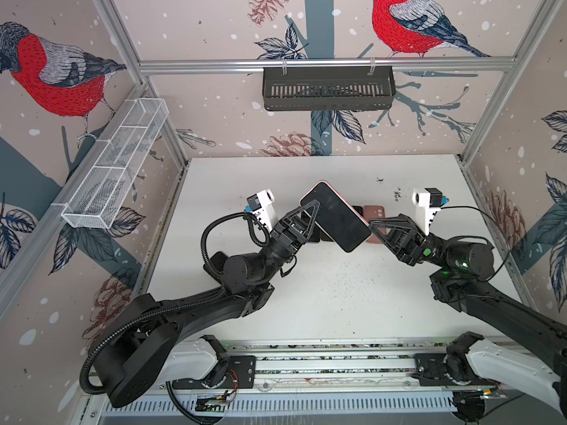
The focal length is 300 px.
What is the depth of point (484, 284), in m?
0.576
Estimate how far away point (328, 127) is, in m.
1.191
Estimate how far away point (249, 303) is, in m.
0.592
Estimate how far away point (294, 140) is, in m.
1.244
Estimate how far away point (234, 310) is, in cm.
57.0
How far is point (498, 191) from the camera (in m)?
1.074
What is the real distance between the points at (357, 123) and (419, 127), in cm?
25.4
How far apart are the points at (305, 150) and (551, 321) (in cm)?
96.3
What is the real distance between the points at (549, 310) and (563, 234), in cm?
23.4
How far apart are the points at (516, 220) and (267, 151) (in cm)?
94.8
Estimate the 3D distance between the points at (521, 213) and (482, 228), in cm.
13.3
